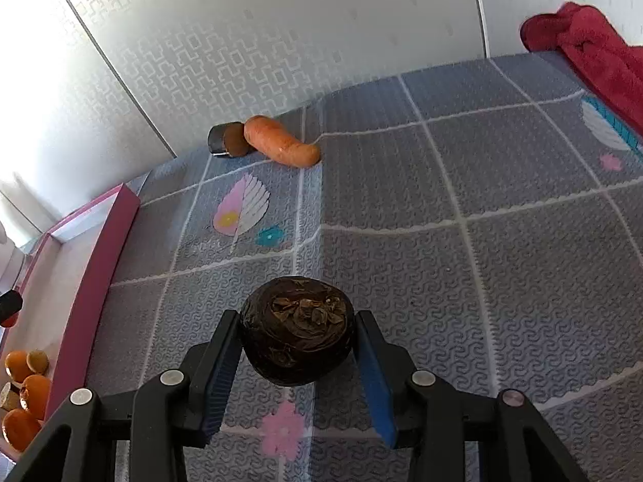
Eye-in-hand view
In the robot's view, is the dark brown round fruit seen at x=296, y=320 narrower than 0.06 m? Reply YES or NO.
Answer: YES.
Toward the dark brown round fruit seen at x=296, y=320, does the carrot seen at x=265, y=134 need to move up or down in the image?
Answer: Down.
Looking at the dark brown round fruit seen at x=296, y=320, would the carrot have to come closer to the camera or go farther from it to end up there?
Answer: Closer.
